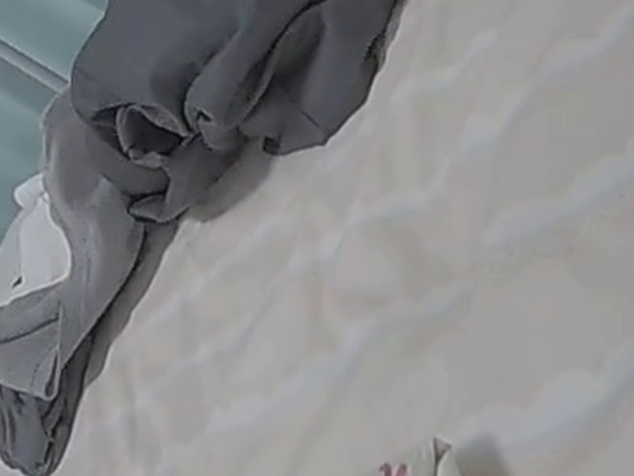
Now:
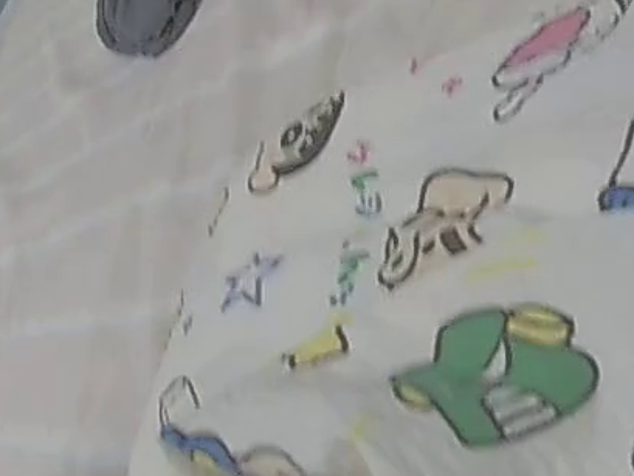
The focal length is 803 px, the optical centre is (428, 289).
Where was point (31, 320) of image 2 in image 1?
out of view
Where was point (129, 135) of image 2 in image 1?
out of view
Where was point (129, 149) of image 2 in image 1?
out of view
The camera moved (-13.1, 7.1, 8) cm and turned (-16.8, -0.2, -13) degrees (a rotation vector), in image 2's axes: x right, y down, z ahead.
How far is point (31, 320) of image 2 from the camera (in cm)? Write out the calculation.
Same point in image 1: out of view, so can't triangulate
Depth by eye ≈ 53.3 cm
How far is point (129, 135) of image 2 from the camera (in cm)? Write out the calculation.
Same point in image 1: out of view, so can't triangulate
Depth by eye ≈ 55.3 cm
